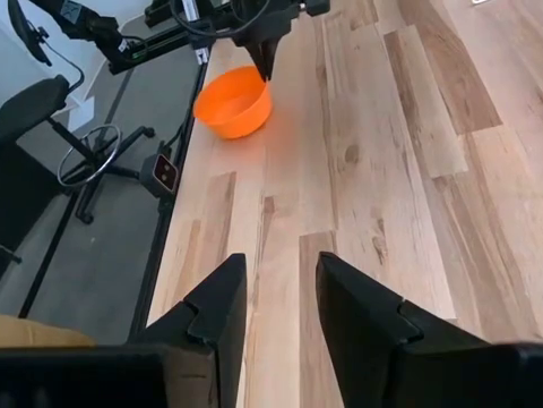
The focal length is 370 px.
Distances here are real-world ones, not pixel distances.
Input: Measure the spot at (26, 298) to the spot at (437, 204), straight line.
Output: My estimate is 209.7 cm.
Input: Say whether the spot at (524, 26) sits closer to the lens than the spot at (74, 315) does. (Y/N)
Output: Y
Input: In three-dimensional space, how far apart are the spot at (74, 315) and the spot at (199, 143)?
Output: Around 144.5 cm.
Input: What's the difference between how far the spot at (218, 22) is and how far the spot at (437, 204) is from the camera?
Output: Looks like 9.6 cm.
